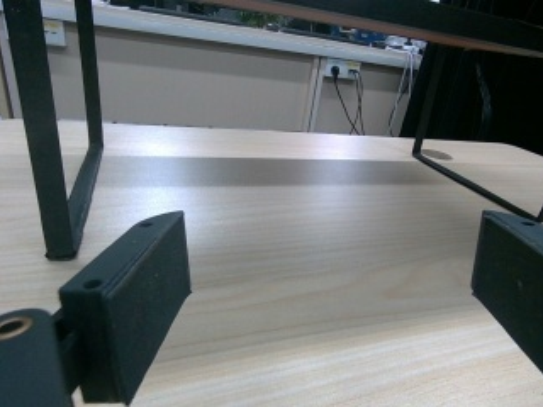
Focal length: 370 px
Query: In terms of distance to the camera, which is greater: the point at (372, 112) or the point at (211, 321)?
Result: The point at (372, 112).
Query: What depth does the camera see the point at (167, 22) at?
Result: 4.1 feet.
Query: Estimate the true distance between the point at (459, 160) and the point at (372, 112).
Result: 4.1 feet.
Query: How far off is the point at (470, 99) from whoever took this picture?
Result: 4.6 feet.
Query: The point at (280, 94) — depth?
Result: 5.0 feet.
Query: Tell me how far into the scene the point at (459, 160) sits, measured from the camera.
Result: 1.7 feet.
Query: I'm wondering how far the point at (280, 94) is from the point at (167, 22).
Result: 1.6 feet.
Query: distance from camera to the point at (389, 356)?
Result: 0.5 feet.
